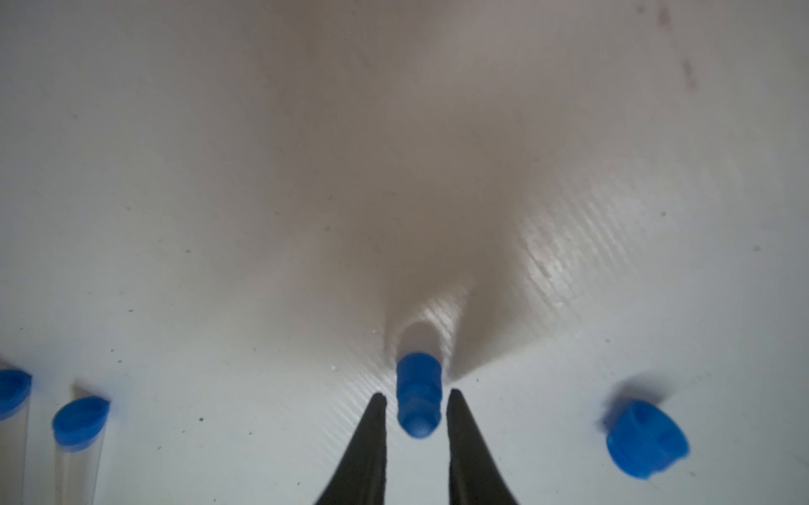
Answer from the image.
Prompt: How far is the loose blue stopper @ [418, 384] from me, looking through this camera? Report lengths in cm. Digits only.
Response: 9.1

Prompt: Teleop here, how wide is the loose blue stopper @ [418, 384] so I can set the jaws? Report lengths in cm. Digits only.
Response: 1.5

